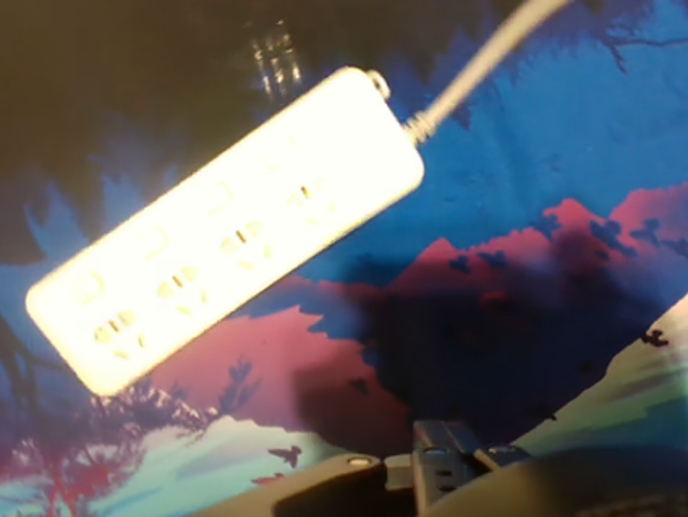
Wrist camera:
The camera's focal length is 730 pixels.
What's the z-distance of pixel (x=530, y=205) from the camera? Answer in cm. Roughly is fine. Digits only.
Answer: 42
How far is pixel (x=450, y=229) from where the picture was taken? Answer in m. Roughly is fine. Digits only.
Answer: 0.42
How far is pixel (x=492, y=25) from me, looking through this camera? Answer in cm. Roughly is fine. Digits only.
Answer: 41
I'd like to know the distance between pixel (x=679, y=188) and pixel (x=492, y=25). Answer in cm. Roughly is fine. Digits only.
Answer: 14
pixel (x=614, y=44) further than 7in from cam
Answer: Yep.
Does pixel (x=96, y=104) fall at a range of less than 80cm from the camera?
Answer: Yep.
